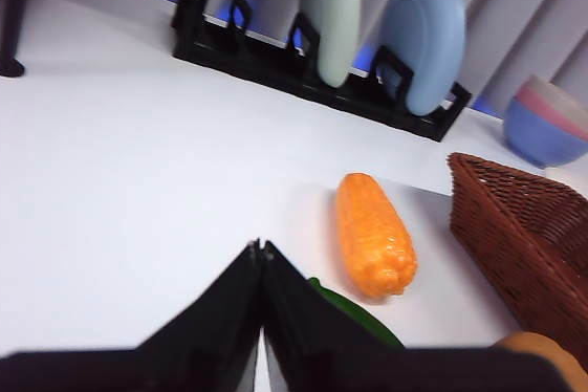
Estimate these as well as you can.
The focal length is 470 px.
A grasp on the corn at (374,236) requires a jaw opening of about 48 mm.
